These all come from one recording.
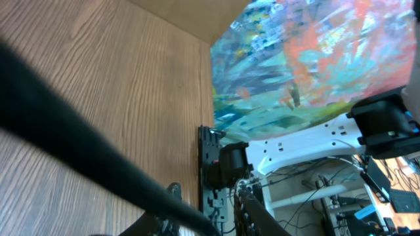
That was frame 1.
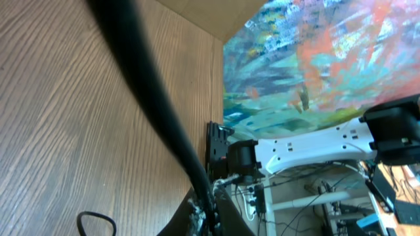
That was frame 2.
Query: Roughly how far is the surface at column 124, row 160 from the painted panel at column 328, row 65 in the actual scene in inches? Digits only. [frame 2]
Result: 38
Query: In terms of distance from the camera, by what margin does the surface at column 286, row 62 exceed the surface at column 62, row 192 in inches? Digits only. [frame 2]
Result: 24
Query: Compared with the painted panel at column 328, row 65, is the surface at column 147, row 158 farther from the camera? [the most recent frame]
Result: no
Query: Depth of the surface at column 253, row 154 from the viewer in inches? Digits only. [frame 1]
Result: 16
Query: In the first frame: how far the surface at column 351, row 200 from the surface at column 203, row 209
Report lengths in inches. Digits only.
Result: 88
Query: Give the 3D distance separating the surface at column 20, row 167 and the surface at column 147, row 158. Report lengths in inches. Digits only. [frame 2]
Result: 8
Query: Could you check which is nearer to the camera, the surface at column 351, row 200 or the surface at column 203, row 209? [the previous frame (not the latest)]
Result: surface at column 203, row 209
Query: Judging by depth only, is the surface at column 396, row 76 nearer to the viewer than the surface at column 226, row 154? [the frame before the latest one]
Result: no
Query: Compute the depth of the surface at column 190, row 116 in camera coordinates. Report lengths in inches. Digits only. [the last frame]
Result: 24
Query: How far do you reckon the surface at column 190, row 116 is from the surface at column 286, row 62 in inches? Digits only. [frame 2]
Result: 24
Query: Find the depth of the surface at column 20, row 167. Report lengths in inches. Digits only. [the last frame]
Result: 13
